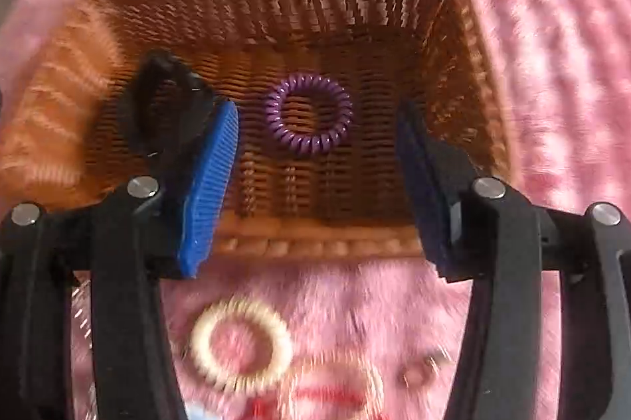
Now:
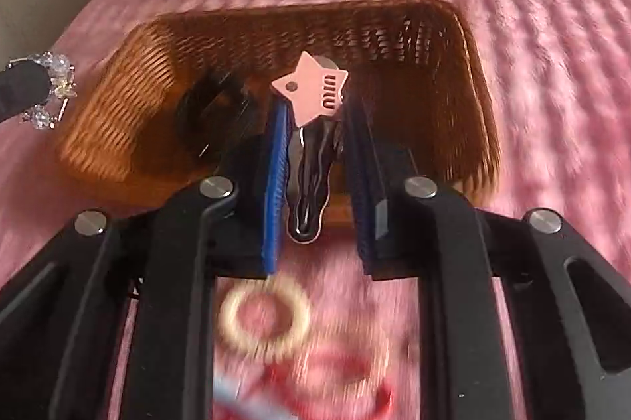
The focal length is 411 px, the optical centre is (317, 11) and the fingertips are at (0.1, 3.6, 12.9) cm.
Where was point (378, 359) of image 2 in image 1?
[371, 390]
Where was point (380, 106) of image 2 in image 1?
[361, 83]
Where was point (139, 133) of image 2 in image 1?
[87, 125]
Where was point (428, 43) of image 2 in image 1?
[416, 2]
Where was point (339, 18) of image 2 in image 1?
out of view
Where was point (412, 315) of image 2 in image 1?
[409, 339]
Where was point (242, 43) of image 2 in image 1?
[197, 11]
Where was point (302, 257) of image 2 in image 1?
[277, 276]
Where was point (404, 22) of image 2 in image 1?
out of view
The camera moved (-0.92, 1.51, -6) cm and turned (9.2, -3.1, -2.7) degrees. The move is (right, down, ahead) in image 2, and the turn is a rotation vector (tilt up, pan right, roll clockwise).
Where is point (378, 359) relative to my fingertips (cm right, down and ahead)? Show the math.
Same point in image 1: (371, 390)
Lens distortion: too large to triangulate
Depth by eye ≈ 16.0 cm
Right of the camera ≈ 3.3 cm
Down from the camera ≈ 18.8 cm
Offset = (right, down, depth) - fingertips = (3.3, 18.8, 16.0) - (0.1, 3.6, 12.9) = (3.2, 15.2, 3.1) cm
Between the fingers? no
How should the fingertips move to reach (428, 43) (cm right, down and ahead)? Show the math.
Same point in image 1: (416, 2)
Lens distortion: small
With the camera's turn undone = (416, 2) rotated by (-9.2, 3.1, 2.7) degrees = (440, 74)
Parallax in y = 74 - 43 = 31 px
Pixels from centre = 74 - 11 = 63 px
Depth = (focal length * move down - pixels from centre * move ahead) / parallax = (411 * 1.51 - 63 * (-6)) / 31 = (620.61 - (-378)) / 31 = 998.61 / 31 = 32.2 cm
Right of the camera ≈ 8.9 cm
Down from the camera ≈ 2.5 cm
Offset = (right, down, depth) - fingertips = (8.9, 2.5, 32.2) - (0.1, 3.6, 12.9) = (8.8, -1.1, 19.3) cm
Between the fingers? no
